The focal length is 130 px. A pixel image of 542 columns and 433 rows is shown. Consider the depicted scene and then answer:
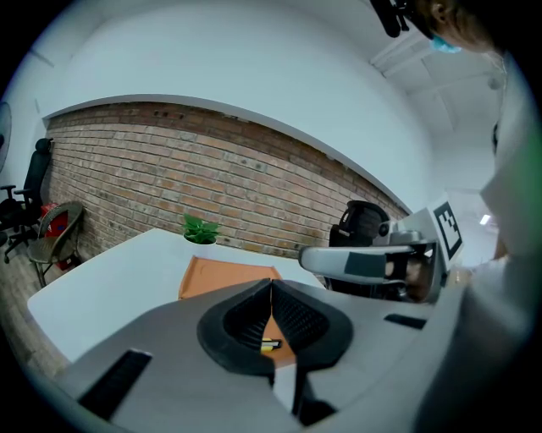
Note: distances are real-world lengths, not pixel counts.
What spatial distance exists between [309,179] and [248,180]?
389 mm

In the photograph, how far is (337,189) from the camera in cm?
86.3

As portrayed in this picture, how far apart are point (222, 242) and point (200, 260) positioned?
440mm

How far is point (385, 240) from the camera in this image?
0.426 ft

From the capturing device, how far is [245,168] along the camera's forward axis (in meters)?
0.693

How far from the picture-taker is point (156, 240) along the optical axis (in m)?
0.418

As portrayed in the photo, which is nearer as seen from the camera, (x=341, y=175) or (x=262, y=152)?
(x=262, y=152)

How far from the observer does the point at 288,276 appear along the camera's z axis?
19.61 inches

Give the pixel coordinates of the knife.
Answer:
(268, 345)

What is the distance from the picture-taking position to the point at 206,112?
0.579 meters

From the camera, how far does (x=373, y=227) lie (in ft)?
1.540

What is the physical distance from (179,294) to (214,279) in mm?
89

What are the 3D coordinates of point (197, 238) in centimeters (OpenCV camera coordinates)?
(-21.8, 7.0, 34.8)

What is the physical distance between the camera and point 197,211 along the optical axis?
66.9 centimetres

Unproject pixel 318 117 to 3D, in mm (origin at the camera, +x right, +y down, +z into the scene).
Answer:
(275, -565, 609)

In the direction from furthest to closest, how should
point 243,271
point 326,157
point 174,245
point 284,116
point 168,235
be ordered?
point 326,157
point 284,116
point 168,235
point 174,245
point 243,271

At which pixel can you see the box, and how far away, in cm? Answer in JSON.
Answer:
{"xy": [223, 278], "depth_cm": 27.6}

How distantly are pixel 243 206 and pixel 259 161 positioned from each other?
10.89 inches

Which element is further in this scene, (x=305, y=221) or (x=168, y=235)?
(x=305, y=221)
